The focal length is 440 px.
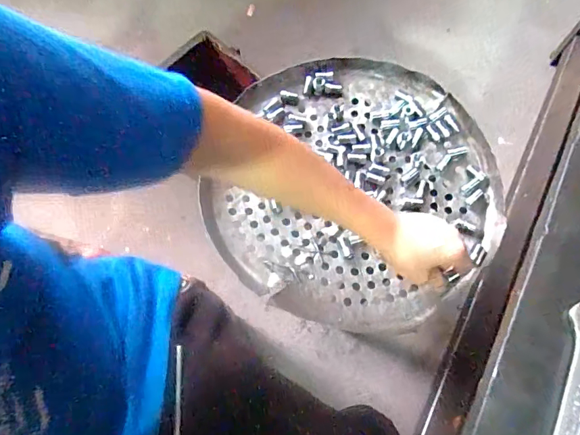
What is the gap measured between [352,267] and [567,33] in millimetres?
968

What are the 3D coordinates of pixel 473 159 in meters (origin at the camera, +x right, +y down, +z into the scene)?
(0.253, -0.080, 0.612)

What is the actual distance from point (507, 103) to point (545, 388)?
1010 millimetres

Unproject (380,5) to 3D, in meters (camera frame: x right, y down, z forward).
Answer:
(0.349, -0.823, 1.717)

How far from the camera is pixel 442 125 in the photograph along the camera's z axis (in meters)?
0.630

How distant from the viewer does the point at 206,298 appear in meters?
0.465

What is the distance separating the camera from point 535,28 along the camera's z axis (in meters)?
1.162

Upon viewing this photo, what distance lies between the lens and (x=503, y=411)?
0.332 meters

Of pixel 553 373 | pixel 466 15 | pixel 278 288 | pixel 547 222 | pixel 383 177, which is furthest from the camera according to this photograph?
pixel 466 15

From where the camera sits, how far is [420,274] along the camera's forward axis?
486 mm

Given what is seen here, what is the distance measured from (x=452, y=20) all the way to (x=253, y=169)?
116.9 centimetres

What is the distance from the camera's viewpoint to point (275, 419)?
16.73 inches

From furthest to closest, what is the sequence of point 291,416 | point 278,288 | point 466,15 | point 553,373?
point 466,15 > point 278,288 > point 291,416 > point 553,373

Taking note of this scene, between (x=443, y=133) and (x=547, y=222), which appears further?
(x=443, y=133)

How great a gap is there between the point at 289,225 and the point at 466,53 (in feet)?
3.026

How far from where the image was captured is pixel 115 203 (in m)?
0.973

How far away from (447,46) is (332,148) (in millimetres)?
813

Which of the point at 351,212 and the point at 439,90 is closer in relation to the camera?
the point at 351,212

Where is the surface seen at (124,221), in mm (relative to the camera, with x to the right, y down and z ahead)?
(-366, 10, 981)

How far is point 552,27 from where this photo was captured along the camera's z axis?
1.127 meters

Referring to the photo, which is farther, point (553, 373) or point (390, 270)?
point (390, 270)

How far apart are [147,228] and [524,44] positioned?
3.491 feet

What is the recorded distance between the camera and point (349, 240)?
57.5 cm
